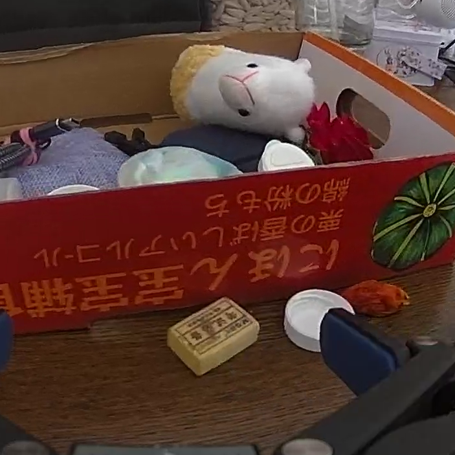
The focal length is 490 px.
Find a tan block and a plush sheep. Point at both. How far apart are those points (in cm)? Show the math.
Tan block: pixel (214, 334), depth ≈ 18.3 cm
Plush sheep: pixel (250, 87), depth ≈ 26.1 cm
Difference in the image plane ≈ 11.7 cm
Depth difference = 26.1 - 18.3 = 7.8 cm
Straight-line distance = sqrt(difference in the image plane^2 + depth difference^2) = sqrt(11.7^2 + 7.8^2) = 14.1 cm
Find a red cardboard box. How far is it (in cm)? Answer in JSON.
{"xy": [107, 272], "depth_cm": 18.2}
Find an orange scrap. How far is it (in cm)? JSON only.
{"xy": [376, 298], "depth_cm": 19.7}
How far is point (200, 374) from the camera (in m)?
0.177
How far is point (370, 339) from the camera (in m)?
0.104
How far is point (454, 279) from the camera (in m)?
0.218
